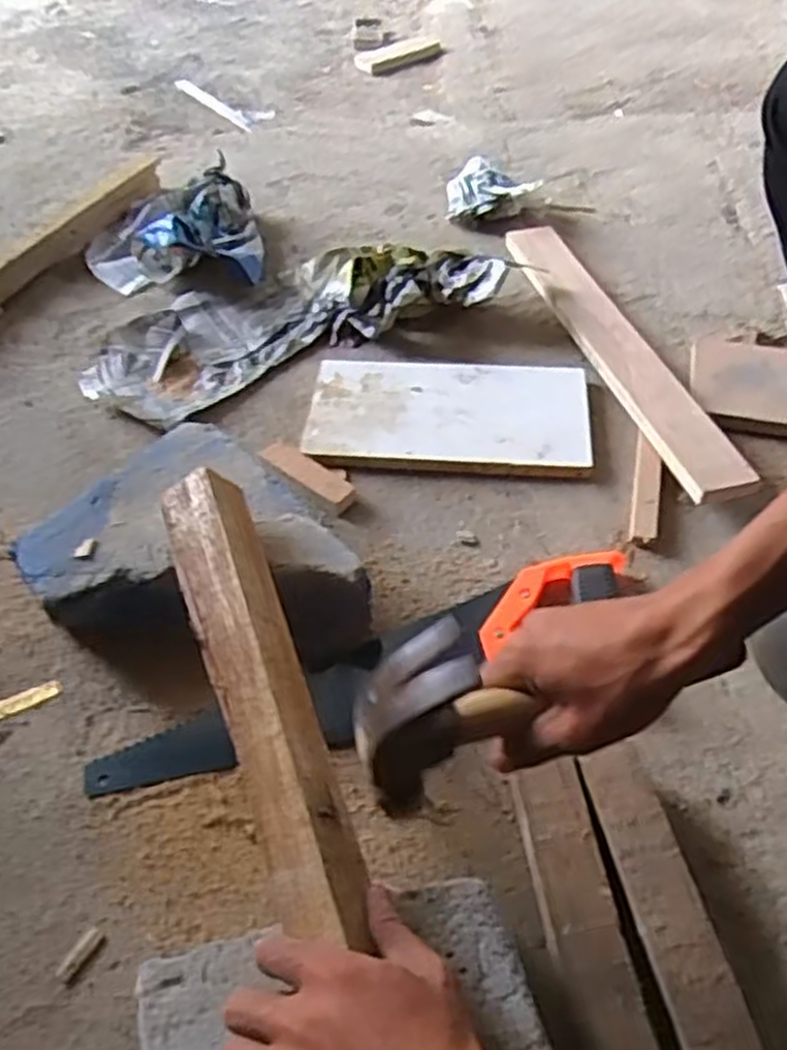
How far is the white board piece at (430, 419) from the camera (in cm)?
80.0
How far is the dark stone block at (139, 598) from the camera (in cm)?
65.2
